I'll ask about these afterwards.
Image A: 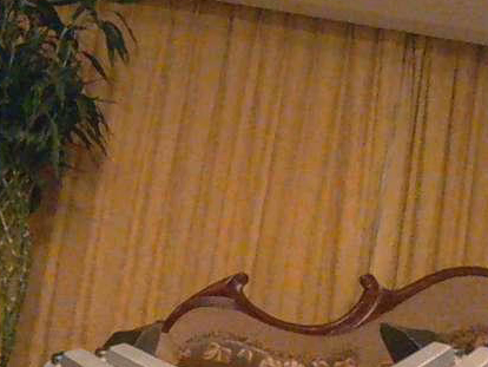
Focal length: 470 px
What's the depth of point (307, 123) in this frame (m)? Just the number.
2.63
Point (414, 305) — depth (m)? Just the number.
1.97
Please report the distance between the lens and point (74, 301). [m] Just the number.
2.48
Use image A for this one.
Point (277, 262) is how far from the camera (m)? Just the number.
2.54
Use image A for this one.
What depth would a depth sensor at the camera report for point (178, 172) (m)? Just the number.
2.58
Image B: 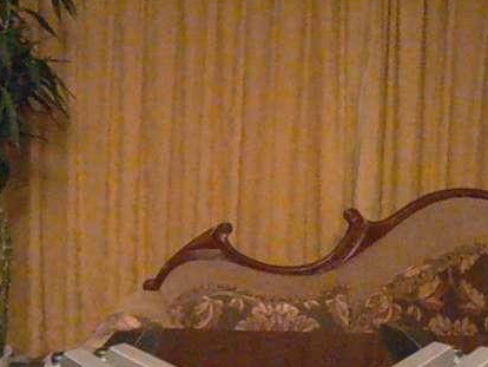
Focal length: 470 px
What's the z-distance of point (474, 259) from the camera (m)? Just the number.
1.76
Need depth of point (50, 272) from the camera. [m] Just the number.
2.48
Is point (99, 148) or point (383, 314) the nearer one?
point (383, 314)
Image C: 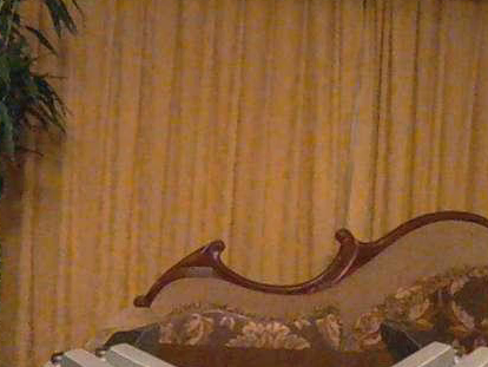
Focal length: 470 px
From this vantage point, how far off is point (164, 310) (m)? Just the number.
1.90
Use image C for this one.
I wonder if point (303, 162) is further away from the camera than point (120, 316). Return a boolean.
true
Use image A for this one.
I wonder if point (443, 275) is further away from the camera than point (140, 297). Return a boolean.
false
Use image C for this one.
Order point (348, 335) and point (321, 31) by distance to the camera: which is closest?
point (348, 335)
